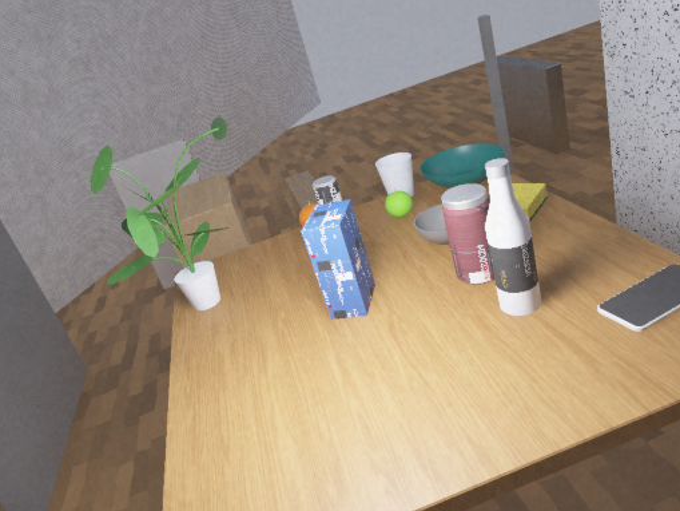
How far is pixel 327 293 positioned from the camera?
3.079 feet

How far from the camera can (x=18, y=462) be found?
171.4 centimetres

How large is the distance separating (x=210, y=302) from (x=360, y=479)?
56.1 cm

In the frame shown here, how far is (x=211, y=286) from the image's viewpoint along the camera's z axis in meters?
1.107

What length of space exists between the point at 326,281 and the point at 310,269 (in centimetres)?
22.4

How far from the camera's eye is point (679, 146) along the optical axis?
1269 mm

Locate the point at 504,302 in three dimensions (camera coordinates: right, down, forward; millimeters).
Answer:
(243, 70, 844)

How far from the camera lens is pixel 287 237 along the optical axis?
4.333 feet

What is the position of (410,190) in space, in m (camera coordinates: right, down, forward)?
(0.166, -0.153, 1.321)

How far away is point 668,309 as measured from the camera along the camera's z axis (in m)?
0.754

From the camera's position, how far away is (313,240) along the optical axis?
35.08 inches

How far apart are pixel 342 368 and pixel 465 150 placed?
2.469ft

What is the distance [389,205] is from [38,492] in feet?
4.815

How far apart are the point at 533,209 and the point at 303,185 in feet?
5.146

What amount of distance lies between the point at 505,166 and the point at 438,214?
391 mm

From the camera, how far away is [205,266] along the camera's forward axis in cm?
112.0

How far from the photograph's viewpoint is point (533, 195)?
1.084 meters

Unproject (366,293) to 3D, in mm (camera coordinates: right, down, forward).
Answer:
(45, 64, 961)
